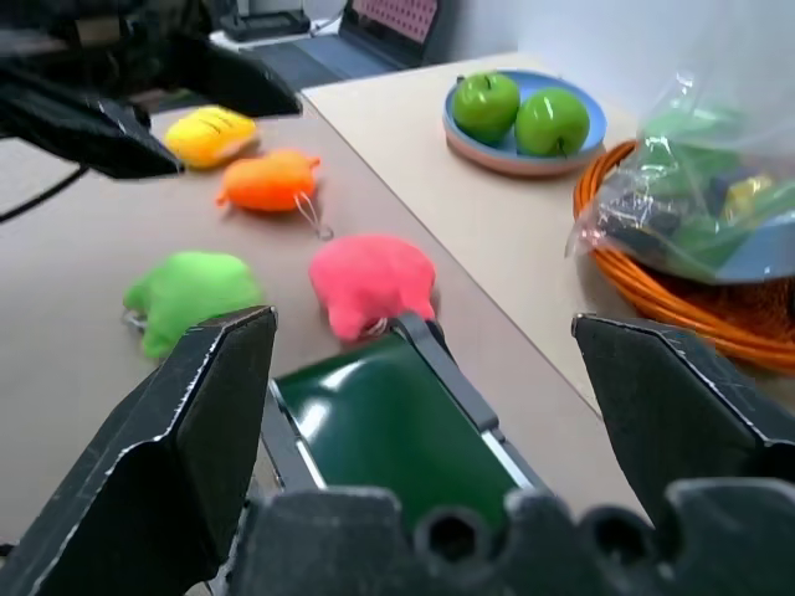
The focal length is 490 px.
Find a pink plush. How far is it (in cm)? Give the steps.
Position in the image: (368, 278)
Endpoints: (318, 297), (432, 265)
Apparent size = sqrt((432 - 318)**2 + (297 - 265)**2) = 118 px
Physical size ~ 8.9 cm
Depth = focal length * physical size / apparent size = 490 * 8.9 / 118 = 37.0 cm
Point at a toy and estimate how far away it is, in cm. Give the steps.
Position in the image: (191, 288)
Endpoints: (145, 318), (244, 264)
Apparent size = sqrt((244 - 145)**2 + (318 - 264)**2) = 113 px
Physical size ~ 7.6 cm
Depth = focal length * physical size / apparent size = 490 * 7.6 / 113 = 33.0 cm
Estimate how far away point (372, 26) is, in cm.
100.9
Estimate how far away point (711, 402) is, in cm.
6.4
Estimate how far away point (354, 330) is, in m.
0.332
